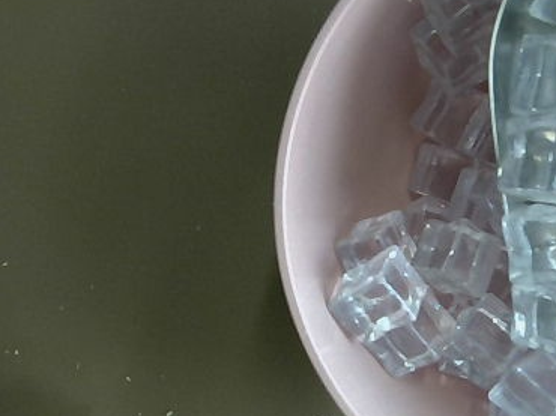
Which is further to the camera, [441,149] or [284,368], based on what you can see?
[284,368]

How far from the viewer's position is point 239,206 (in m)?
0.307

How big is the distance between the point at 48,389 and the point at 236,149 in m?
0.138

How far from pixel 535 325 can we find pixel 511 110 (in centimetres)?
6.6

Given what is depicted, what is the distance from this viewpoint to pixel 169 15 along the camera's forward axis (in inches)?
12.21

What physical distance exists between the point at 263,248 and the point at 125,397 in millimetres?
92

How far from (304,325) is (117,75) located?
0.535 feet

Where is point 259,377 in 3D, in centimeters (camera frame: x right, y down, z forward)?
(-0.8, 7.5, 30.7)

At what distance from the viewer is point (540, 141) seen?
7.90 inches

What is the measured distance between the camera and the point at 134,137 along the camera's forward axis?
31.4 cm

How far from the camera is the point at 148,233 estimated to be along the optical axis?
0.314m

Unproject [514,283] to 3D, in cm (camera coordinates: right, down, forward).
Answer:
(7.3, 2.3, 20.8)

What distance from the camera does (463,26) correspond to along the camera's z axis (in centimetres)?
22.5

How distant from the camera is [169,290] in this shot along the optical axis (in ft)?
1.028

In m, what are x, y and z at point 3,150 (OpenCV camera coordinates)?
(-0.120, -0.025, 0.324)

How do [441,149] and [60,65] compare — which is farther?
[60,65]

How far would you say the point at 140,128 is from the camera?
31.4 cm

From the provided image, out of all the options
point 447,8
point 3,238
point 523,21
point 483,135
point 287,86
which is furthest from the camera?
point 3,238

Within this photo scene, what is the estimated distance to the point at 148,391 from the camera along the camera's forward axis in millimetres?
316

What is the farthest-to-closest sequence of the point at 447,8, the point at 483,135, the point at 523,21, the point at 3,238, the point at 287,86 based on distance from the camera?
the point at 3,238, the point at 287,86, the point at 483,135, the point at 447,8, the point at 523,21

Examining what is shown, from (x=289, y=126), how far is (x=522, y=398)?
115mm

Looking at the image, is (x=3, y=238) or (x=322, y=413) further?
(x=3, y=238)

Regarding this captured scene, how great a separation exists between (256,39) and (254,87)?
0.066ft
